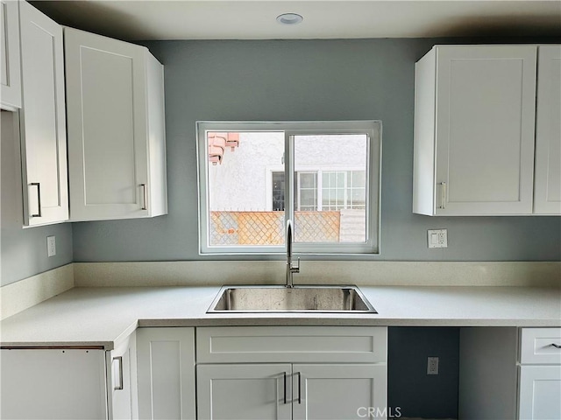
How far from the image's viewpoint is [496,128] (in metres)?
1.82

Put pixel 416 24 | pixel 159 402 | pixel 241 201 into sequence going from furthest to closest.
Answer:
pixel 241 201, pixel 416 24, pixel 159 402

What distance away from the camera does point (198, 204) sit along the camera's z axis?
2.18 meters

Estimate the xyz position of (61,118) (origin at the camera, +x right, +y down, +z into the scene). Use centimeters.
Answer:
(-96, -40, 163)

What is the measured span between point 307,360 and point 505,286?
1296 millimetres

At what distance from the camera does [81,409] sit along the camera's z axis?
1403mm

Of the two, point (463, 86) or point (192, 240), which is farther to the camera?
point (192, 240)

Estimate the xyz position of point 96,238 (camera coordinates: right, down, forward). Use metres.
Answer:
(-1.07, 0.17, 2.17)

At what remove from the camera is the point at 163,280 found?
2.18 m

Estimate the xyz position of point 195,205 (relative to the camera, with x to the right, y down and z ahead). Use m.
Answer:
(-0.50, -0.03, 2.18)

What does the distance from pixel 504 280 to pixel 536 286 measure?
177 millimetres

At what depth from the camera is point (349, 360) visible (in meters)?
1.63

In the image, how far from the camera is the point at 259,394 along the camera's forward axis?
1.63 meters

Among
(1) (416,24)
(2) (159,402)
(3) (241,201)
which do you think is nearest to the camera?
(2) (159,402)

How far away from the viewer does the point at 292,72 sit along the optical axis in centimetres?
212

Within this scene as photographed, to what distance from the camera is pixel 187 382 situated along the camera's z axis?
5.34 feet

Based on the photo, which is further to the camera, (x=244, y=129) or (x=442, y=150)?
(x=244, y=129)

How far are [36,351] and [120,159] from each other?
88cm

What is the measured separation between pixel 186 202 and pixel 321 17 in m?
1.23

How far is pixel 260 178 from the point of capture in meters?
2.26

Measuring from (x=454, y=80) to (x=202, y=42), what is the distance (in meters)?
1.36

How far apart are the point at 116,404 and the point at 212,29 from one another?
1.82 metres

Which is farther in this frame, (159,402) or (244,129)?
(244,129)
